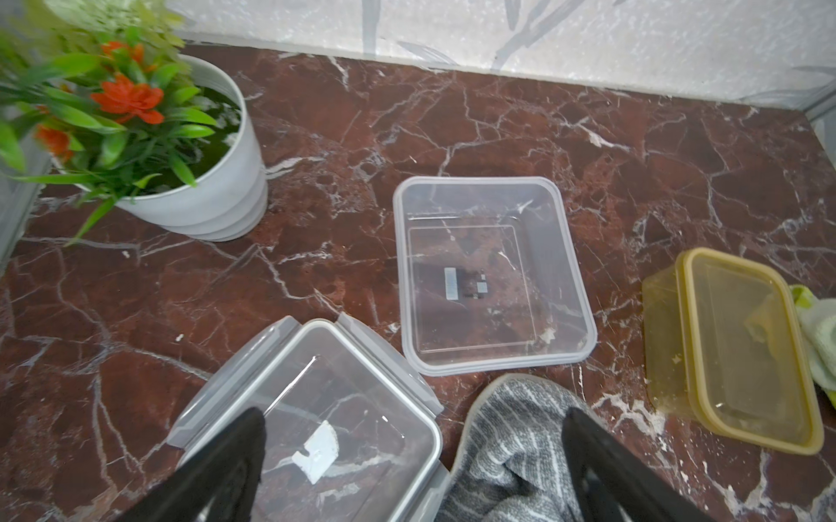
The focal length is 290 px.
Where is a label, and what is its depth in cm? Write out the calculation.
Location: (451, 285)
Edge pixels: (449, 267), (452, 300)
Span in the image = √((452 − 449)² + (300 − 267)²) = 33 px
True span ≈ 3.5 cm
Distance from the camera = focal length × true span ÷ span in the image = 290 × 3.5 ÷ 33 = 30.8 cm
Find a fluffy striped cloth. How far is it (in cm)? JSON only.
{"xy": [509, 479], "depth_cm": 24.0}
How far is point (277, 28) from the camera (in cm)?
41.7
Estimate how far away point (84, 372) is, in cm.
25.9
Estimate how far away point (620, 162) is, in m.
0.426
